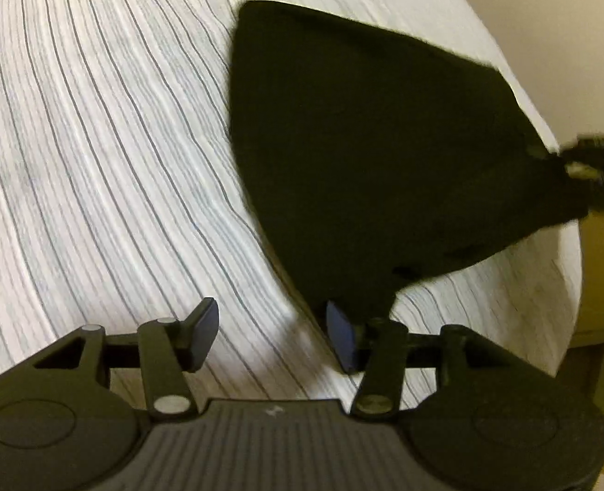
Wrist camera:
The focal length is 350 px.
Query: What is the distance between the camera and pixel (113,456), in millimeters? Format: JSON
Result: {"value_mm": 45}
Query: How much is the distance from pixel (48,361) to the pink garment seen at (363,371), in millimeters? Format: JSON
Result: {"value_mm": null}
Query: Locate the striped bed and estimate the distance from the camera (millimeters). Format: JSON
Result: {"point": [72, 134], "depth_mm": 164}
Query: Is there a black garment in this image? Format: JSON
Result: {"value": true}
Query: What distance separates pixel (172,60) from the camera, in millimeters? Format: JSON
Result: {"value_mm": 201}
